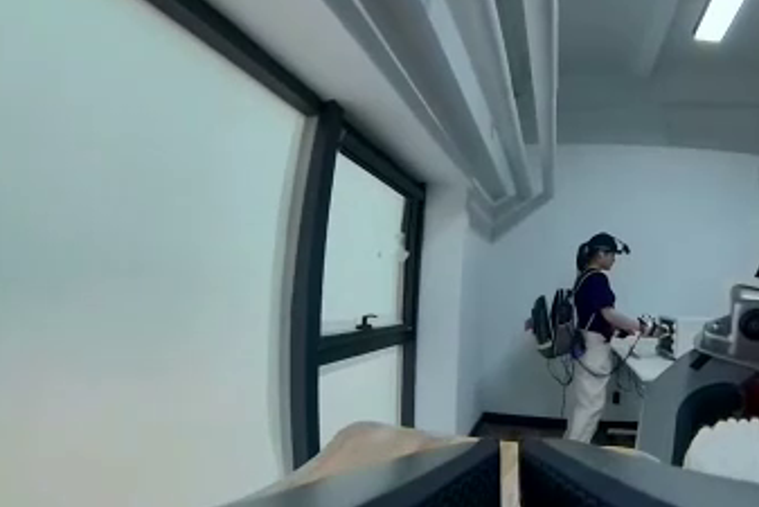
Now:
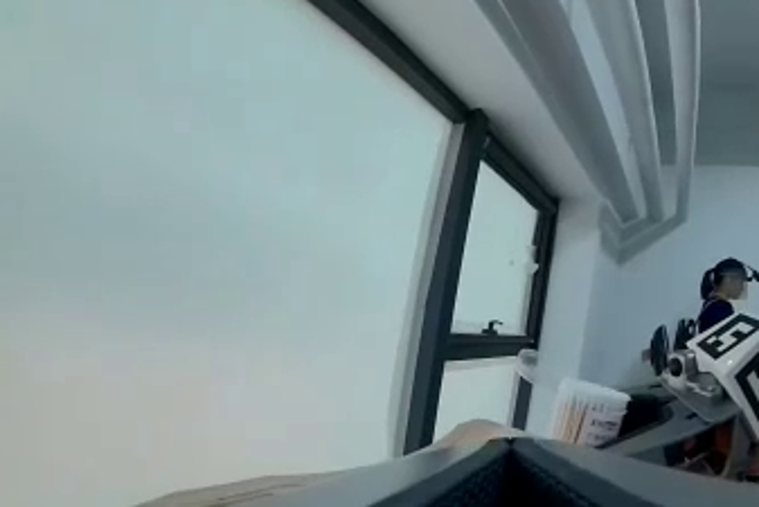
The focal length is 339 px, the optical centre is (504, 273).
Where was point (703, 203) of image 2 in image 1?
[568, 180]
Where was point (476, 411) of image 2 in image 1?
[362, 410]
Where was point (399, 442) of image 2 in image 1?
[286, 451]
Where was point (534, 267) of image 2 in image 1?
[405, 254]
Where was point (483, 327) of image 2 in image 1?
[356, 324]
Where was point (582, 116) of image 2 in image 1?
[444, 102]
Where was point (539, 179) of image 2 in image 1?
[402, 166]
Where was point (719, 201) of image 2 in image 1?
[584, 178]
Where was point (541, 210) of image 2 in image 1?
[407, 197]
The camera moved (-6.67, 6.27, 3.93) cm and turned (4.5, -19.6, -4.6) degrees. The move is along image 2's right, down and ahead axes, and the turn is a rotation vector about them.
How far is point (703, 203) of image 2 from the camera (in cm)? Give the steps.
Match in image 1: (568, 180)
Lens distortion: too large to triangulate
Depth ~ 260.0 cm
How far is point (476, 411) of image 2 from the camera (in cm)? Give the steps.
Match in image 1: (362, 410)
Lens distortion: too large to triangulate
Depth ~ 157.2 cm
